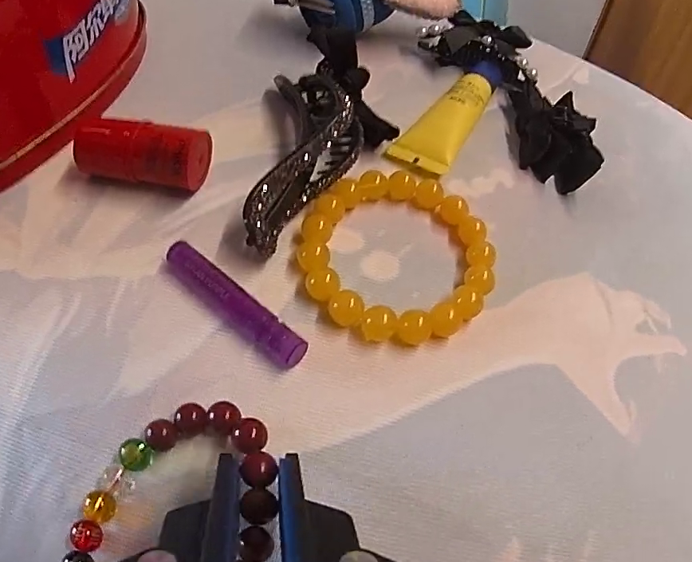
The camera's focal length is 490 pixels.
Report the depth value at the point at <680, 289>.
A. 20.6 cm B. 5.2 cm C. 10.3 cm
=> A. 20.6 cm
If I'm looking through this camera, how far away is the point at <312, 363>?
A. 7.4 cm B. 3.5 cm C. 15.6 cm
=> C. 15.6 cm
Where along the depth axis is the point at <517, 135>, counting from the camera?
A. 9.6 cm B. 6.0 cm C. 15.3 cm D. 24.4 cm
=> D. 24.4 cm
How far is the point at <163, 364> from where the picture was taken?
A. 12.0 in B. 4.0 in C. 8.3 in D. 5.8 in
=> D. 5.8 in
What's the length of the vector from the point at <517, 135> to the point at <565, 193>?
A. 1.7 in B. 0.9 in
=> A. 1.7 in
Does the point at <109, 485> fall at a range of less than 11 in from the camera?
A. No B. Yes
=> B. Yes
